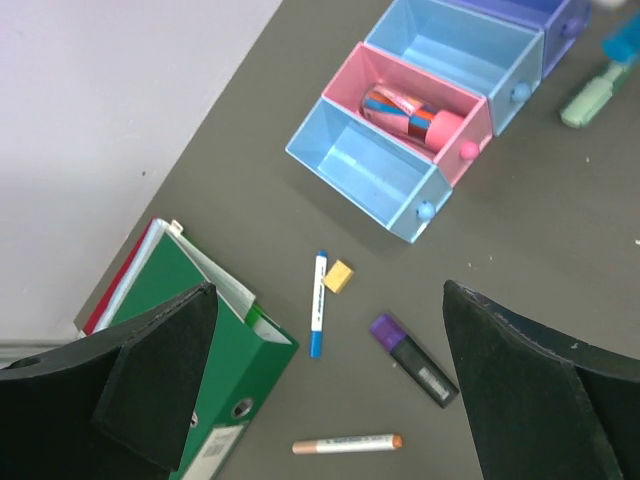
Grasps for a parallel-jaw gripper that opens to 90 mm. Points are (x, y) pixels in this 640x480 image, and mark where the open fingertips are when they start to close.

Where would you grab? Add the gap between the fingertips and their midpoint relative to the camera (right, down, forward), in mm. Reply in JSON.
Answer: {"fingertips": [[397, 375], [430, 342]], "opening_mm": 48, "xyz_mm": [90, 120, 398]}

